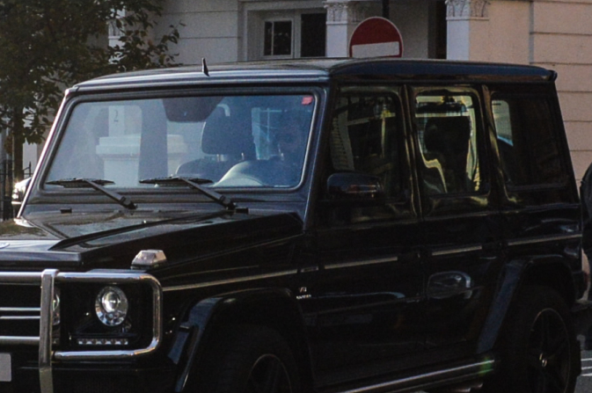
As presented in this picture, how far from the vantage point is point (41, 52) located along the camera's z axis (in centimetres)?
2190

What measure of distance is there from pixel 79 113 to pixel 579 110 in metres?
17.0

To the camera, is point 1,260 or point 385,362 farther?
point 385,362

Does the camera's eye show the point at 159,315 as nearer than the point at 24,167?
Yes

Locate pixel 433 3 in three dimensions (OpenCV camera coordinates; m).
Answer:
(2.09, -2.94, 25.27)

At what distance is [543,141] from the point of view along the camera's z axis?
9944 mm

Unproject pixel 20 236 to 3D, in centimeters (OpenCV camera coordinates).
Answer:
(-122, 17, 725)

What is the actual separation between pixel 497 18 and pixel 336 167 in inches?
645

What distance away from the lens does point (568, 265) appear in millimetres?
9836

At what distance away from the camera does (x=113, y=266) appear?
22.1 ft

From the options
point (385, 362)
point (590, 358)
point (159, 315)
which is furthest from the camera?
point (590, 358)

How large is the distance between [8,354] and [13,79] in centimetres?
1531

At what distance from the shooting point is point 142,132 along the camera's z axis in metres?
8.31

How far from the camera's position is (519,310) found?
9.25 meters

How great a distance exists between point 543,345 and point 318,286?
89.3 inches

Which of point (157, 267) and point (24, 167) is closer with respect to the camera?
point (157, 267)

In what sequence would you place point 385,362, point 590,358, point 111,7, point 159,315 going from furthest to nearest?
point 111,7, point 590,358, point 385,362, point 159,315

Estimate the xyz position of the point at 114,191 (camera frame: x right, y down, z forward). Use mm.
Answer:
(-894, -26, 8110)

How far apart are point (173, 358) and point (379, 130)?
2.19 meters

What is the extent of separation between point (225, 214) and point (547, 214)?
9.40 feet

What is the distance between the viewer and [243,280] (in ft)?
23.4

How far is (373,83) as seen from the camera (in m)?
8.40

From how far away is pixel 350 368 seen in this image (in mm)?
7913
